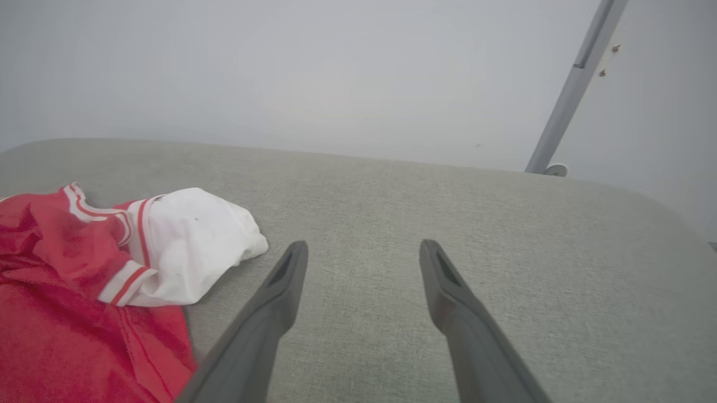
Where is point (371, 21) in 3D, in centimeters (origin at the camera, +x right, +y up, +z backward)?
(2.2, 27.4, -41.9)

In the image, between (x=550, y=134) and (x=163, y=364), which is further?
(x=550, y=134)

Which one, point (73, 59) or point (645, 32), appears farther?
point (73, 59)

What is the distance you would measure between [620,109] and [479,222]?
44.4 centimetres

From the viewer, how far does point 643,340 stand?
19.9 cm

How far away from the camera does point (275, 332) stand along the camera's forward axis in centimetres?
7.6

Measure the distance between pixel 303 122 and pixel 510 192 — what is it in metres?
0.384

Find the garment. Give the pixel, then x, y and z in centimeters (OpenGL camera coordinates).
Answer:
(66, 280), at (-18.4, -5.1, -16.8)

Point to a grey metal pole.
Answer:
(577, 84)

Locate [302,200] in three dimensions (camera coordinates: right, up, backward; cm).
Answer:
(-6.0, 0.0, -30.9)

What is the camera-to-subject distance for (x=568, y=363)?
0.186m

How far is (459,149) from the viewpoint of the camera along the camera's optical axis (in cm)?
53.4

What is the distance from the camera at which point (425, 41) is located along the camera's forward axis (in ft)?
1.399

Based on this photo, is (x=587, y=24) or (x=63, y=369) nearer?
(x=63, y=369)

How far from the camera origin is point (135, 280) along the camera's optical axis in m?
0.183

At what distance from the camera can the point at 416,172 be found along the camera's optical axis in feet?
1.192

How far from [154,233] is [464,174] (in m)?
0.339

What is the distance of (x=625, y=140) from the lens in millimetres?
518

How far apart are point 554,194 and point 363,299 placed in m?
0.279
